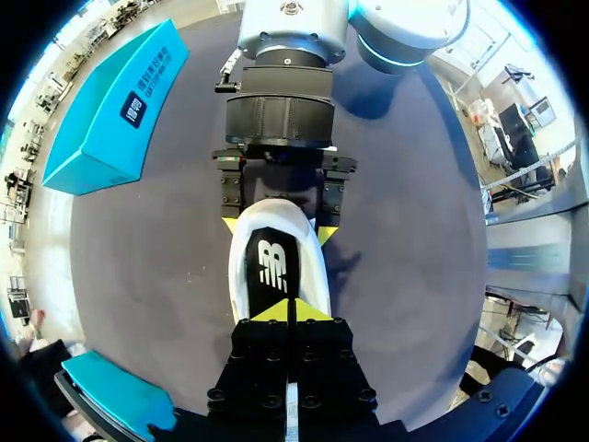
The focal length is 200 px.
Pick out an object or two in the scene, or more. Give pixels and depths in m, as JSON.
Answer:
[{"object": "insole", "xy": [276, 266], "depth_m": 0.204}]

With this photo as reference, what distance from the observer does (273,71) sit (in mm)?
106

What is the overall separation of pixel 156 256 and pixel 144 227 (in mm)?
55

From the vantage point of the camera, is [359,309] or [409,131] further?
[409,131]

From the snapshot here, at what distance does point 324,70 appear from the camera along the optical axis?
0.348ft

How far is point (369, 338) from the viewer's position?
22.9 centimetres

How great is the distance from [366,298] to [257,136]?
0.771 ft

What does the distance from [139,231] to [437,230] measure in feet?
1.57

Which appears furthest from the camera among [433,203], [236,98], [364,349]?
[433,203]

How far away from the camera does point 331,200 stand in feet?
0.60

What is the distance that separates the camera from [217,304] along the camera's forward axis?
0.776 feet

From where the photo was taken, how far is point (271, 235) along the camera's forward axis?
0.660 ft

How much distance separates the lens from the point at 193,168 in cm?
25.7

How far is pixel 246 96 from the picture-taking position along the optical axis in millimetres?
84

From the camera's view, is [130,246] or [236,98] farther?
[130,246]

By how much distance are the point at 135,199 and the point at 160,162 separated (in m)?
0.08

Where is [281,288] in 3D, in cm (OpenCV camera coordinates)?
(-1.3, 6.9, 20.4)

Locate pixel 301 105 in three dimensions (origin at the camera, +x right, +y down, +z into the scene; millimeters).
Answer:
(4, -61, 86)
